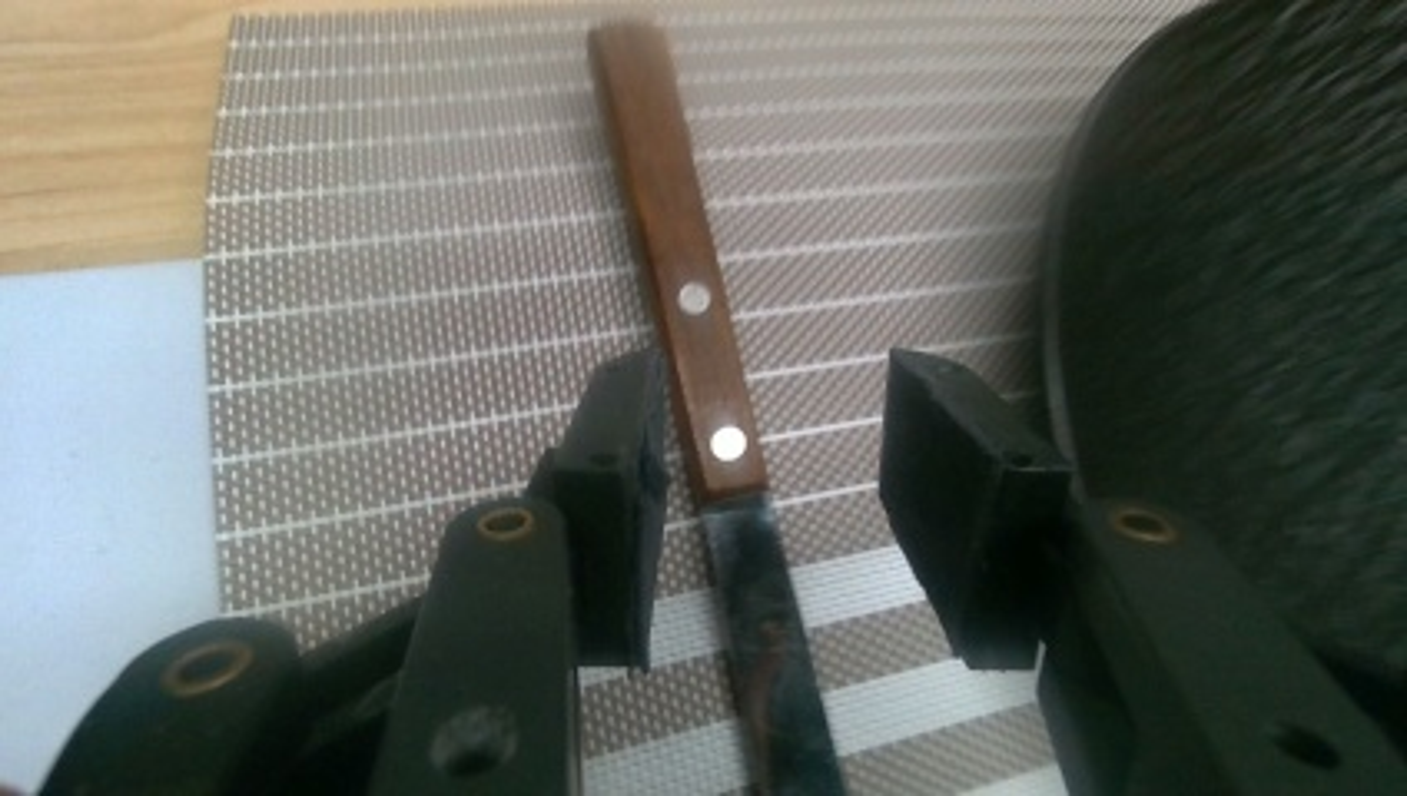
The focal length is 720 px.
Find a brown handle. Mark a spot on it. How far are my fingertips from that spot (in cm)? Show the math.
Where the fingertips would meet: at (768, 411), depth ≈ 11.2 cm
Brown handle: at (632, 64), depth ≈ 14.6 cm
Forward = object depth - fingertip depth = 14.6 - 11.2 = 3.4 cm
Right of the fingertips ≈ -2.4 cm
Down from the fingertips ≈ -7.0 cm
Distance = √(forward² + right² + down²) = √(3.4² + (-2.4)² + (-7.0)²) = 8.1 cm
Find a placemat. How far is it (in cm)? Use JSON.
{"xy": [423, 290], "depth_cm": 13.7}
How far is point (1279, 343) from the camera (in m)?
0.154
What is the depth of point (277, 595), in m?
0.119
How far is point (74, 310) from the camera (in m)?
0.126
